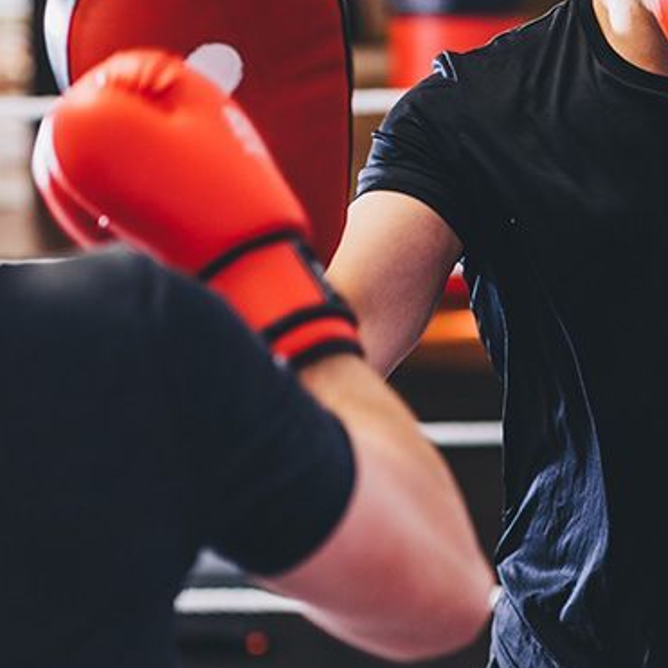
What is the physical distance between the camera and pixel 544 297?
52.8 inches

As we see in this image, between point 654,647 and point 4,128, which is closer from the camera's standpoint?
point 654,647

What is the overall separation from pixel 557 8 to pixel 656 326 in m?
0.27

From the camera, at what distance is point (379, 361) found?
131cm

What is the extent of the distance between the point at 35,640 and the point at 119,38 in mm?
471

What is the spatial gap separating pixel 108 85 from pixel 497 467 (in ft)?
11.6

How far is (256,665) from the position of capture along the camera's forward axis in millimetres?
3246

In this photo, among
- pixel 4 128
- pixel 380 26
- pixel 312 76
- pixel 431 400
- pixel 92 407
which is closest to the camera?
pixel 92 407

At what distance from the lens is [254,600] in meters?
3.38

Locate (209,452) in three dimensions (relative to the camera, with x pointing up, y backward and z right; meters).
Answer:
(-0.05, -0.82, -0.05)

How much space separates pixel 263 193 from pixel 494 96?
0.47 m

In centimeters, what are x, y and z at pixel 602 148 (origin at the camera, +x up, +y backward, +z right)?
(13, -133, 19)

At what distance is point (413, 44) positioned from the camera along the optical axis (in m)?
6.45

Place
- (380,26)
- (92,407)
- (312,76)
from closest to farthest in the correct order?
(92,407), (312,76), (380,26)

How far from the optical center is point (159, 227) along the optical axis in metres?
0.93

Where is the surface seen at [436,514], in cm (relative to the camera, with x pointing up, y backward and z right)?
(-8, -88, 5)

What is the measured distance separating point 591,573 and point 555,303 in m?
0.19

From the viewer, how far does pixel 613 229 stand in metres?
1.31

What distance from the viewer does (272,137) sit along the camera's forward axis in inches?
48.8

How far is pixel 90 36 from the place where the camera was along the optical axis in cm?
115

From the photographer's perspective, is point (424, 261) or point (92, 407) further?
point (424, 261)

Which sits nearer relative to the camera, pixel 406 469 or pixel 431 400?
pixel 406 469

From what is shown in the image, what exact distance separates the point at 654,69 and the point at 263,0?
304 millimetres
